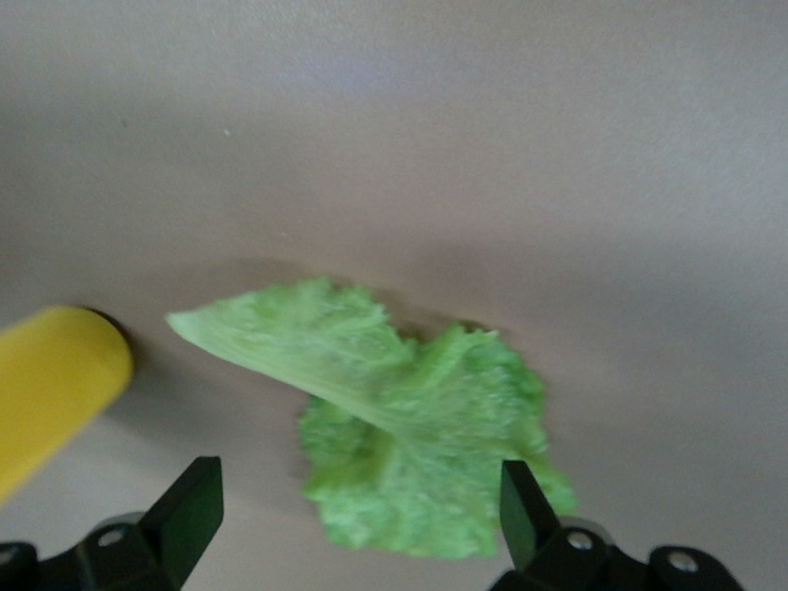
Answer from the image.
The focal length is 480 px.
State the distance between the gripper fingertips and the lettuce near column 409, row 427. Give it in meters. 0.026 metres
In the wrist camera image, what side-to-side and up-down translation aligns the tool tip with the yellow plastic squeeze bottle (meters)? Left 0.111 metres, up 0.034 metres
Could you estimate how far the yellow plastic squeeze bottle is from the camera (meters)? 0.174 metres
